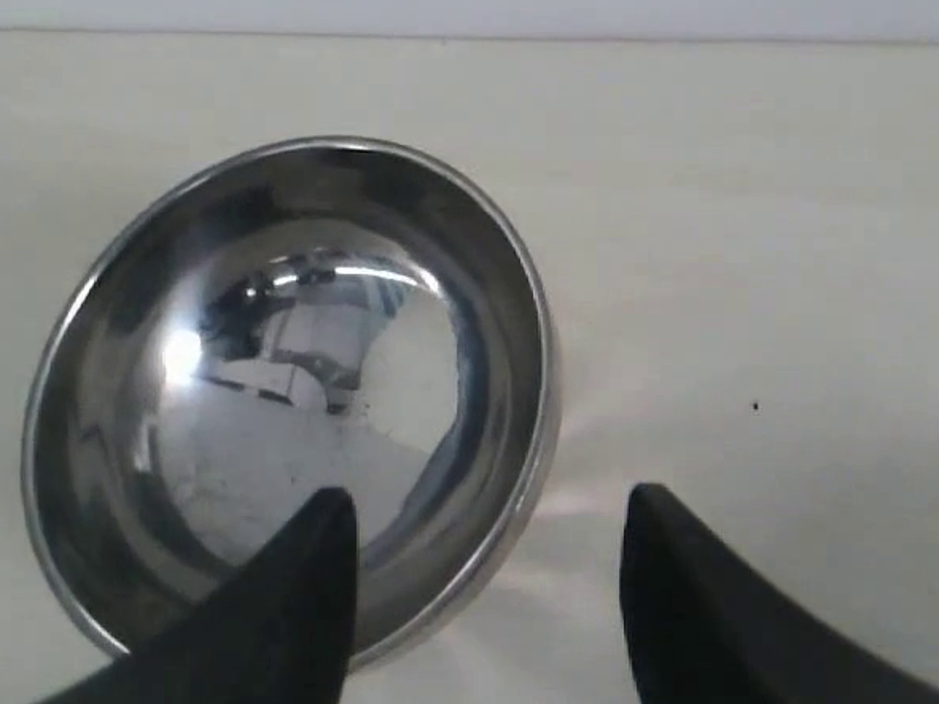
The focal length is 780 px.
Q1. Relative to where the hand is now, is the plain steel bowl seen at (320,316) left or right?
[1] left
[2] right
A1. [1]

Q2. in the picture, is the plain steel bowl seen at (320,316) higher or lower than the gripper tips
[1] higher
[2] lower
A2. [1]

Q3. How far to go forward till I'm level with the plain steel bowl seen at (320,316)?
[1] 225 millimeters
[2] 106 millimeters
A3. [2]

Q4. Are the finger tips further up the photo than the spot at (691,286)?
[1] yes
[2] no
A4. [2]

